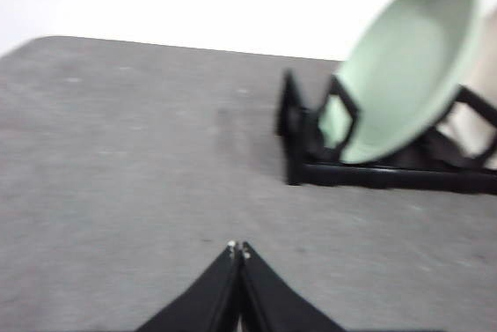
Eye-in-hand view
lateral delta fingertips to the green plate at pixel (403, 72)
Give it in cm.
right by 16.4 cm
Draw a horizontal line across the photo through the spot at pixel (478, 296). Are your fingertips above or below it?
above
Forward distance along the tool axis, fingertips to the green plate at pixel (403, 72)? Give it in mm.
297 mm
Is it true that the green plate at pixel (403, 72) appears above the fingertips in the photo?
yes
